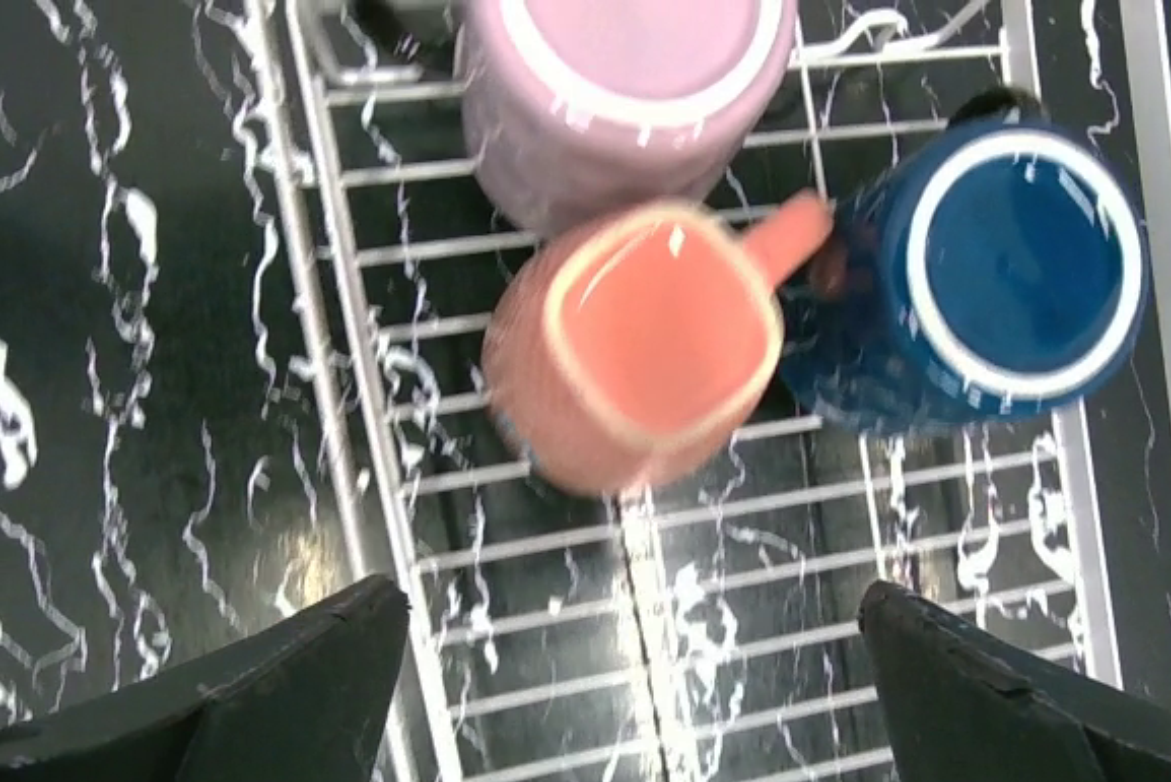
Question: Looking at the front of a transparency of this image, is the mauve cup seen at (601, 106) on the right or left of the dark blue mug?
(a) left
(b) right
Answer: a

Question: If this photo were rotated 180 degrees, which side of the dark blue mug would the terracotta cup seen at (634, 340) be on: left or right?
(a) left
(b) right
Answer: b

